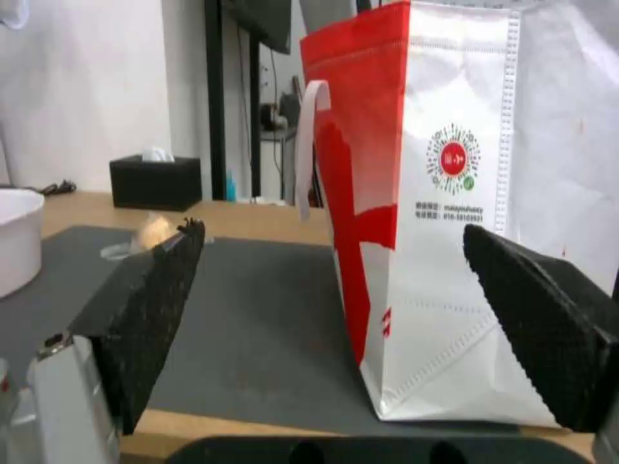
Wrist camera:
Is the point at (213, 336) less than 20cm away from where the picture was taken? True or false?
false
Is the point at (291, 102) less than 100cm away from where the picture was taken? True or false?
false
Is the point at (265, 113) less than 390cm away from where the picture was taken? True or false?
true
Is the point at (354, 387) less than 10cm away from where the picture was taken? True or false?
false
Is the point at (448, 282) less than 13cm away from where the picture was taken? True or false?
false
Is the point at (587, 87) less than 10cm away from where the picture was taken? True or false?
false
